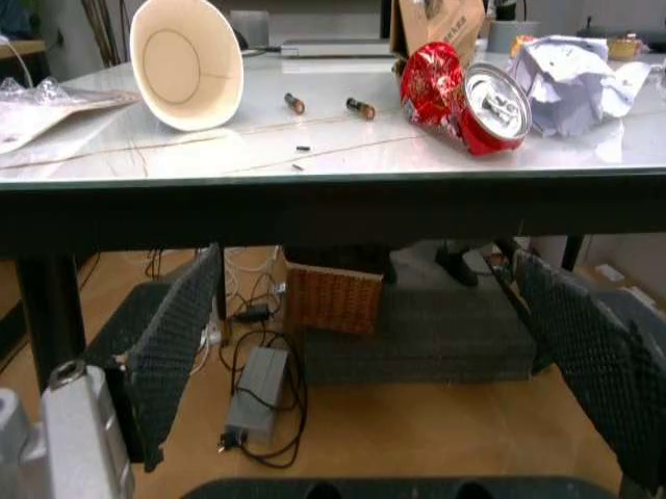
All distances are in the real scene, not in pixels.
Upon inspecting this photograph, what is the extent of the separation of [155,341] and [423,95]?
287 mm

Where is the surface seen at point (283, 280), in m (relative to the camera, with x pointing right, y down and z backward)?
(-0.213, 0.109, -1.531)

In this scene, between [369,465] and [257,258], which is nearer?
[369,465]

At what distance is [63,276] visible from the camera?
32.6 centimetres

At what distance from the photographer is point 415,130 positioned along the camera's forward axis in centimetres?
29.9

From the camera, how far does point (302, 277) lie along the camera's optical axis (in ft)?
3.371

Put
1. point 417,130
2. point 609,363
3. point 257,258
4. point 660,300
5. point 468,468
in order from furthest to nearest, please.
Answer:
point 257,258 > point 660,300 > point 468,468 > point 417,130 > point 609,363

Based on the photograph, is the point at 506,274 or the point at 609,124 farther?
the point at 506,274

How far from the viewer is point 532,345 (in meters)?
1.092

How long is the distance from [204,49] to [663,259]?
1.483 m

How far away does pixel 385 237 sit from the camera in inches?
9.63

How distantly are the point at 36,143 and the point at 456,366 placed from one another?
1120 mm

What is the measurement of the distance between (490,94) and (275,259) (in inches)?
58.12

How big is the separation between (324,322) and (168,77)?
2.830 ft

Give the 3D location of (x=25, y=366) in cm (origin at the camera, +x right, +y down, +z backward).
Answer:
(-107.1, 31.4, -116.7)

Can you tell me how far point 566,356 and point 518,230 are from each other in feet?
0.561

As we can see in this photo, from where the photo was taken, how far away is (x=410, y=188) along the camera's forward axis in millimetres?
230

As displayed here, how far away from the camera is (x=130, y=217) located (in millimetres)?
230

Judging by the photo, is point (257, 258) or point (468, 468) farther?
point (257, 258)

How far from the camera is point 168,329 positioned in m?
0.082

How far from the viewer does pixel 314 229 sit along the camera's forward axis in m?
0.240

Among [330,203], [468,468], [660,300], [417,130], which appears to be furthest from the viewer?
[660,300]

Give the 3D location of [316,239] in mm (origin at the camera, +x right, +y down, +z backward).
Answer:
(-10, -5, -243)
